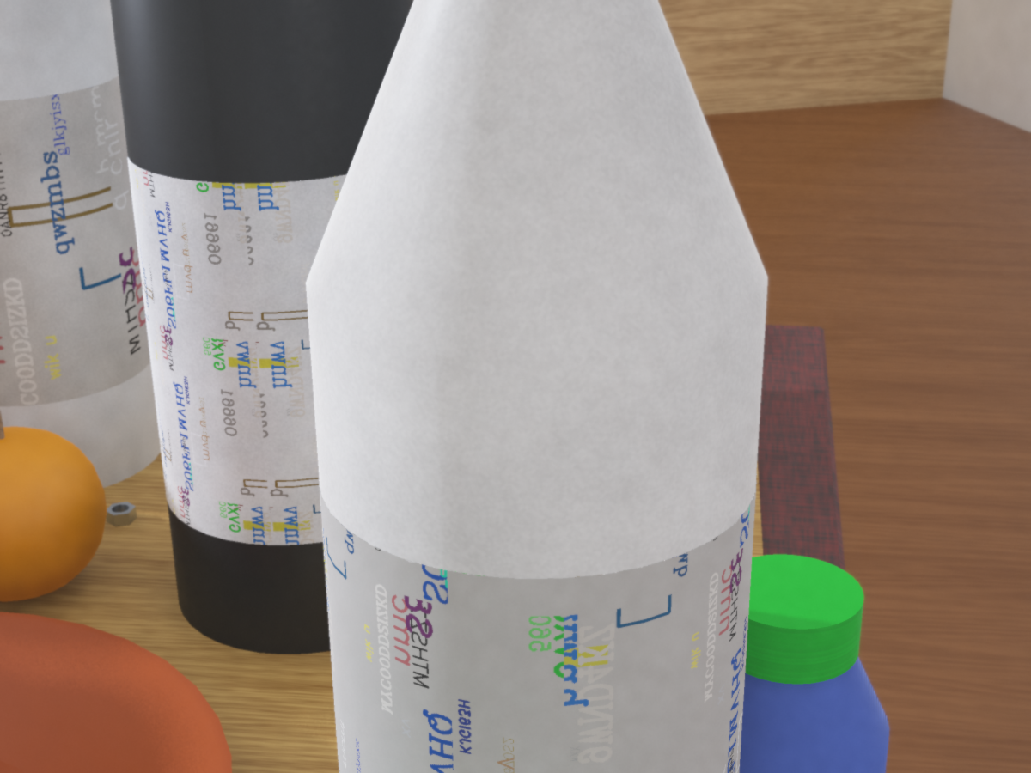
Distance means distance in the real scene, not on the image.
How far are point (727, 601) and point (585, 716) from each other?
0.101 ft

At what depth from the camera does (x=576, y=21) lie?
0.214 meters

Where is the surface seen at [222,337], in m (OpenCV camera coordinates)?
(-0.086, -0.014, 0.438)

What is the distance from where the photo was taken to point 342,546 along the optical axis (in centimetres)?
24.6

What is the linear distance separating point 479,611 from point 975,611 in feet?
5.654

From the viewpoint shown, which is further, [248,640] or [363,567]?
[248,640]

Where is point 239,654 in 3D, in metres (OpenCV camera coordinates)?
(-0.088, 0.086, 0.479)

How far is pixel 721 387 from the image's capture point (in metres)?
0.229

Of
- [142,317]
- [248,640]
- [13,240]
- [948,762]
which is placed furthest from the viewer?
[948,762]

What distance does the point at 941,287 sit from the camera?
2935 mm

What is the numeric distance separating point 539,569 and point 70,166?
0.369 metres

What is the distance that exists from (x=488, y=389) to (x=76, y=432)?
39.4 centimetres

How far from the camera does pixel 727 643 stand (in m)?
0.252

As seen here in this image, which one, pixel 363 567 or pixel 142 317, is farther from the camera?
pixel 142 317

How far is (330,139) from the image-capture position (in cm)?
41.9

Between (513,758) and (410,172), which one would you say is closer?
(410,172)

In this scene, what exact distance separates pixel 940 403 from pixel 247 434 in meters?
2.115

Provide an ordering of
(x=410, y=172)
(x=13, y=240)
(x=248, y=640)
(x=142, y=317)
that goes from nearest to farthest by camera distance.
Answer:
(x=410, y=172)
(x=248, y=640)
(x=13, y=240)
(x=142, y=317)

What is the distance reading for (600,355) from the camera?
0.704 feet

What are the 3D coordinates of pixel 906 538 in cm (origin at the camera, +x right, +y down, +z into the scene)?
(52.6, 20.4, 201.2)

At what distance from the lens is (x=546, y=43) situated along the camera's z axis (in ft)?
0.701

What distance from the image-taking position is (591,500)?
22.3 cm
